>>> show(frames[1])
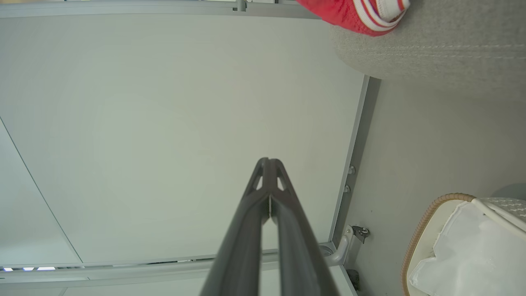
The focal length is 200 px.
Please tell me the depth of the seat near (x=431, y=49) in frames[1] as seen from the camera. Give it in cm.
16.6 cm

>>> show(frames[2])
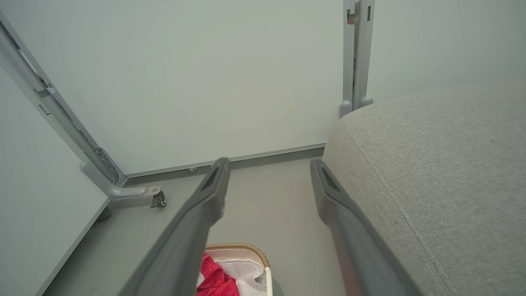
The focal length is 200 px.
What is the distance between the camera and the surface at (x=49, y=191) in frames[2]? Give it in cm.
58.3 cm

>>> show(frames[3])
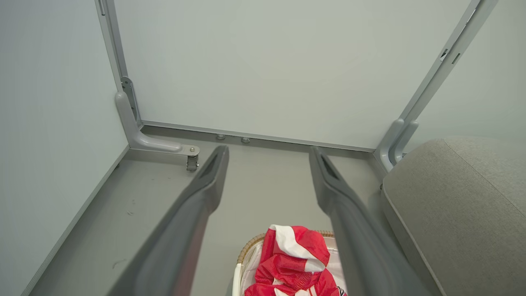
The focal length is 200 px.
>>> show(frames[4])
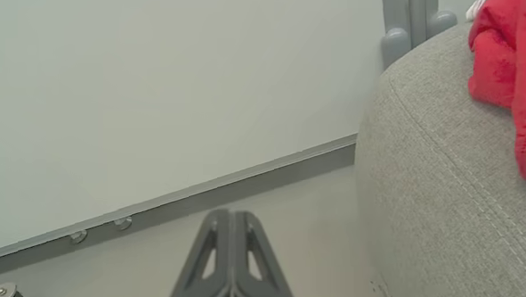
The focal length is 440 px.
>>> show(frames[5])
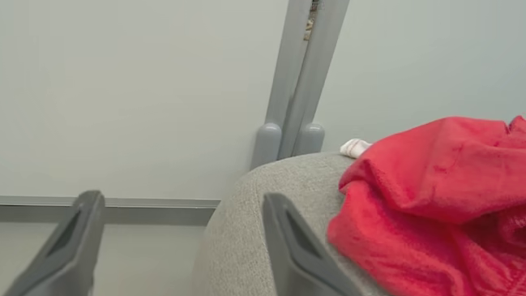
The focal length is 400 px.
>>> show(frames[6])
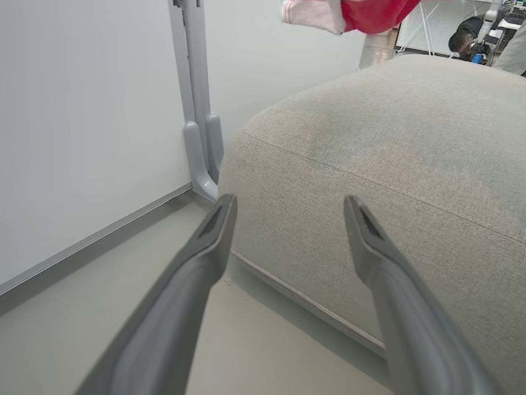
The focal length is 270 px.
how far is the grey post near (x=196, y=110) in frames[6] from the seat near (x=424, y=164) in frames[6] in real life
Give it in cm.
52.8 cm

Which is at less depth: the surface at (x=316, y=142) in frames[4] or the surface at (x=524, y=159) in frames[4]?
the surface at (x=524, y=159) in frames[4]

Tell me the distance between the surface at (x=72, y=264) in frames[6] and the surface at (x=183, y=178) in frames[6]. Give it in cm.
31.2 cm

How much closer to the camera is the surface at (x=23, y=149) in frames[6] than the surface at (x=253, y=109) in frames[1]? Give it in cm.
24.1 cm

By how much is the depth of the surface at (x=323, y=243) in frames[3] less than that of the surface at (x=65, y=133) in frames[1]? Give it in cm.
24.6 cm

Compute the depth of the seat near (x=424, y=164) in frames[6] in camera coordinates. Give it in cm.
30.2 cm

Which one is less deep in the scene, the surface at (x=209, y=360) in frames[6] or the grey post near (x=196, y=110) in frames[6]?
the surface at (x=209, y=360) in frames[6]

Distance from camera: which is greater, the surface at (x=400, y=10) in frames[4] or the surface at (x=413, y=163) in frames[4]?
the surface at (x=400, y=10) in frames[4]

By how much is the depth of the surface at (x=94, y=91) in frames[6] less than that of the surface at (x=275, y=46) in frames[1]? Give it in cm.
11.5 cm

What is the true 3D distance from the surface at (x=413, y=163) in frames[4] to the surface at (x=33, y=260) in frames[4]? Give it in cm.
87.0 cm

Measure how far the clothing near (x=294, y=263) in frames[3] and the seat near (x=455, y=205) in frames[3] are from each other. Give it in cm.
37.8 cm

